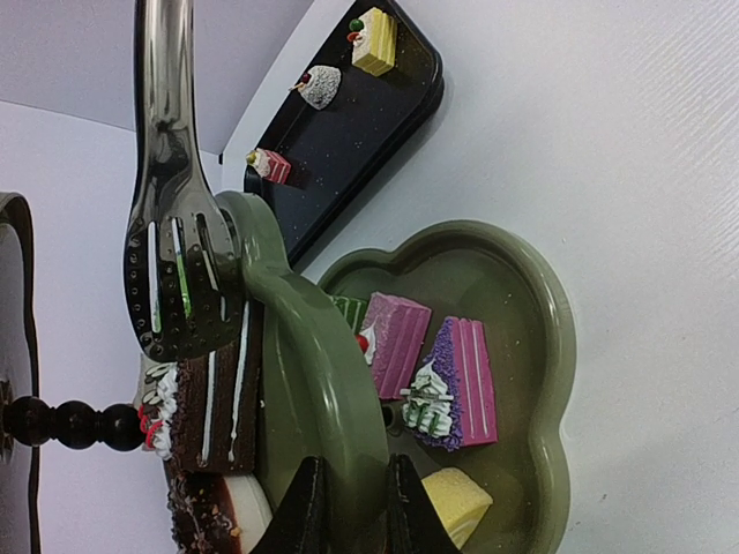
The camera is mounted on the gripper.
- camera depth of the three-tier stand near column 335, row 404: 9 cm
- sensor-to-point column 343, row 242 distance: 36 cm
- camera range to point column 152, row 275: 12 cm
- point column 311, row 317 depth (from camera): 11 cm
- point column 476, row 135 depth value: 25 cm
